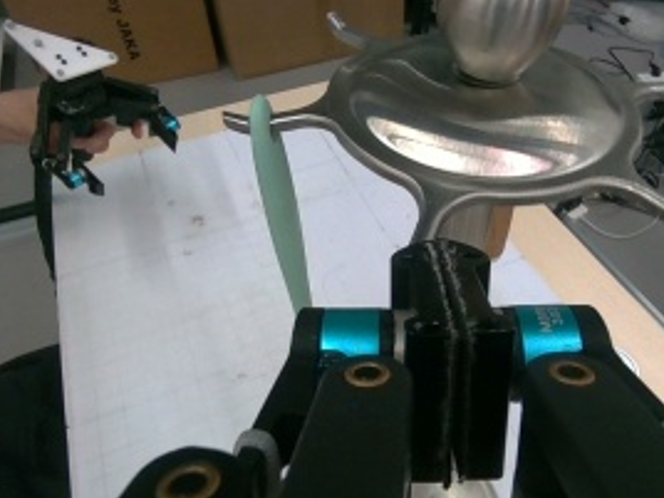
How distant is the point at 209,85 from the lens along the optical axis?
7.000 feet

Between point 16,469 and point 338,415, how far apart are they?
65.9cm

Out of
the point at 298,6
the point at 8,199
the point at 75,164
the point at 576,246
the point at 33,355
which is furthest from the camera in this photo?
the point at 298,6

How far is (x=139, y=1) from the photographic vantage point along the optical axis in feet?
6.367

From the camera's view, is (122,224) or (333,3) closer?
(122,224)

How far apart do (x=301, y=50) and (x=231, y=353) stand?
1.831m

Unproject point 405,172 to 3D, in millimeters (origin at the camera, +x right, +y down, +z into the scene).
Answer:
(17, -17, 123)

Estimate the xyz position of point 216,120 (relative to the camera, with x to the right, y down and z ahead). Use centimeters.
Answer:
(-17.5, -19.9, 85.8)

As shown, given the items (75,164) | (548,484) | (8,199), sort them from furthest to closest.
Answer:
(8,199) → (75,164) → (548,484)

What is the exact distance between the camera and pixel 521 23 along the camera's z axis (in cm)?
12.0

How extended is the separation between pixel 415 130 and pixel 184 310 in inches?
20.04

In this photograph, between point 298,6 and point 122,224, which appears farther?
point 298,6

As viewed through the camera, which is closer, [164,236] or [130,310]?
[130,310]

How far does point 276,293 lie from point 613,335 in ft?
1.211

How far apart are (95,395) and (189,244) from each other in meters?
0.205

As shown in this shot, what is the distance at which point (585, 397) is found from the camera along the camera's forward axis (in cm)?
6.4

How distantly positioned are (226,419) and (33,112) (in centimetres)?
39.8

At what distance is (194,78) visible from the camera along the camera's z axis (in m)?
2.177

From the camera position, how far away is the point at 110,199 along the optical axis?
2.399 feet

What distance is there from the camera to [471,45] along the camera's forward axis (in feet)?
0.419

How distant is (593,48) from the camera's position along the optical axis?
2.167 meters

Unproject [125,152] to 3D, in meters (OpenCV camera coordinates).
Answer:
(-0.292, -0.137, 0.799)

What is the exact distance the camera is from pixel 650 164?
1647 millimetres
